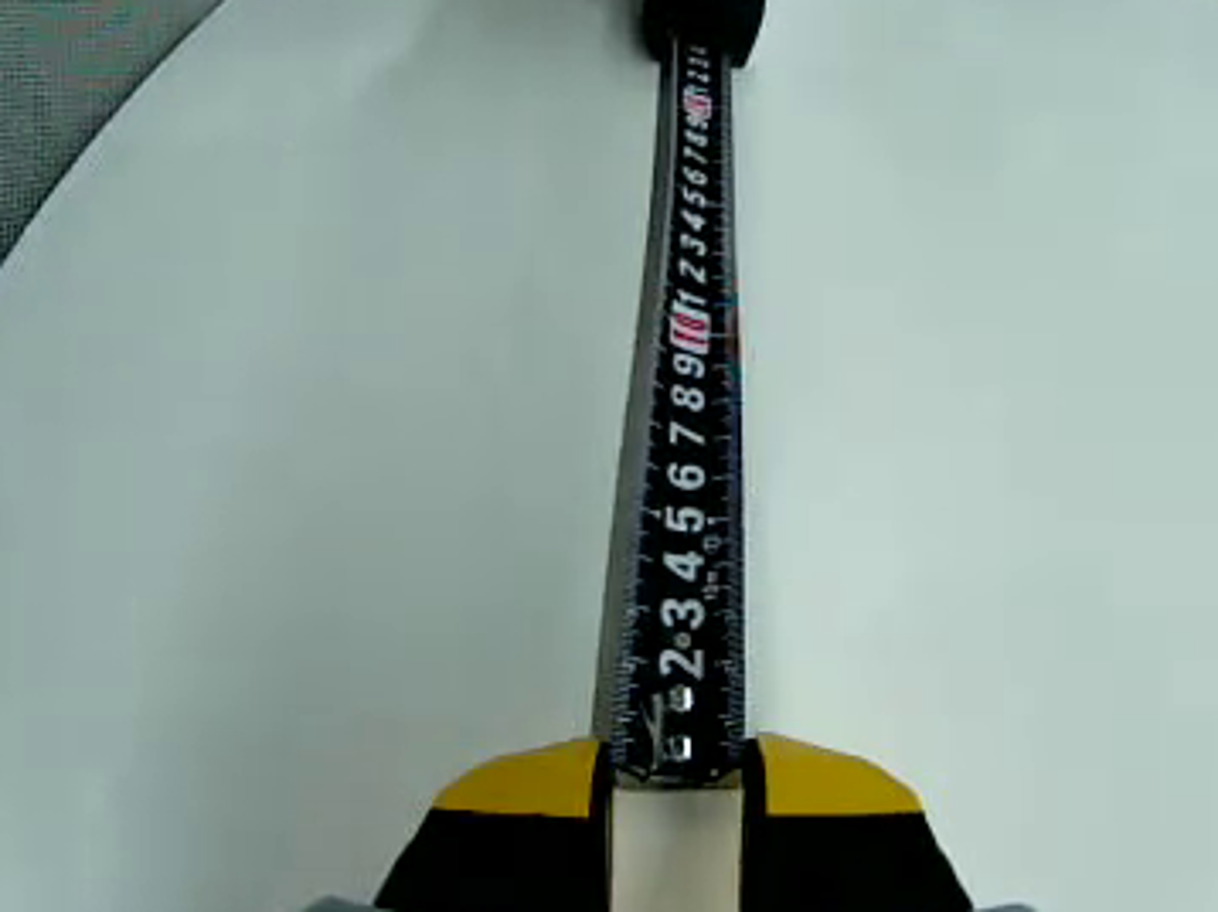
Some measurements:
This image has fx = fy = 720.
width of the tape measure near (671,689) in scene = 24 mm
